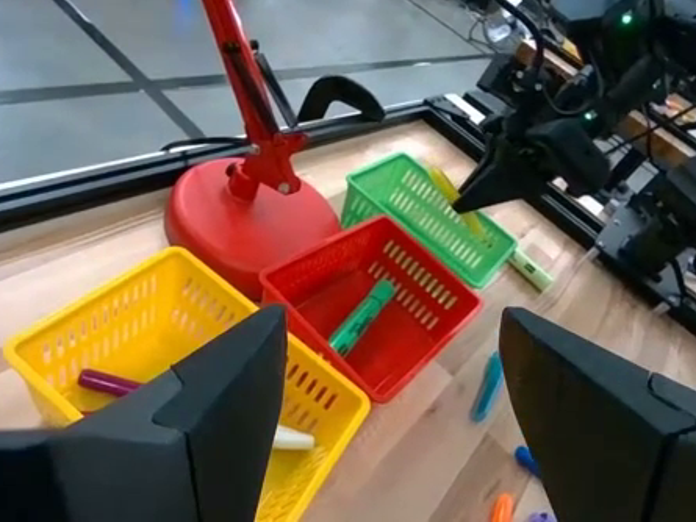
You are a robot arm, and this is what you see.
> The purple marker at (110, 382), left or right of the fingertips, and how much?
Left by 147 mm
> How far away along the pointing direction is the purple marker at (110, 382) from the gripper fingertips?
139 mm
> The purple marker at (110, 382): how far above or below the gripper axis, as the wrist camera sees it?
Down by 112 mm
